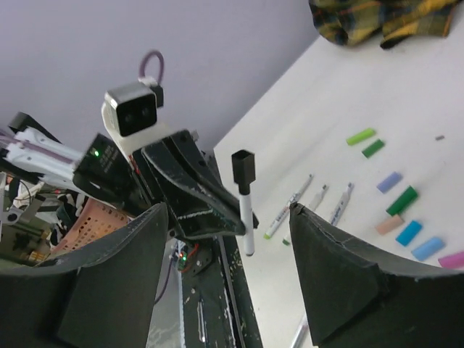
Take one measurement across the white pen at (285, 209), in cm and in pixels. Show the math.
Actual size ≈ 13.4 cm
Edge pixels: (265, 238), (312, 174)
Size in pixels = √((312 − 265)² + (238 − 174)²) = 79 px
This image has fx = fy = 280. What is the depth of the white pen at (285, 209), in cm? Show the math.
Depth = focal length × actual size / size in pixels = 280 × 13.4 / 79 = 47.5 cm
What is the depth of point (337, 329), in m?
0.08
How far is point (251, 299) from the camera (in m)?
0.44
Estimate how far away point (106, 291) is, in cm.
7.5
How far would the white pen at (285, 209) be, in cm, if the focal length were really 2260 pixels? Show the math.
Depth = focal length × actual size / size in pixels = 2260 × 13.4 / 79 = 383.3 cm
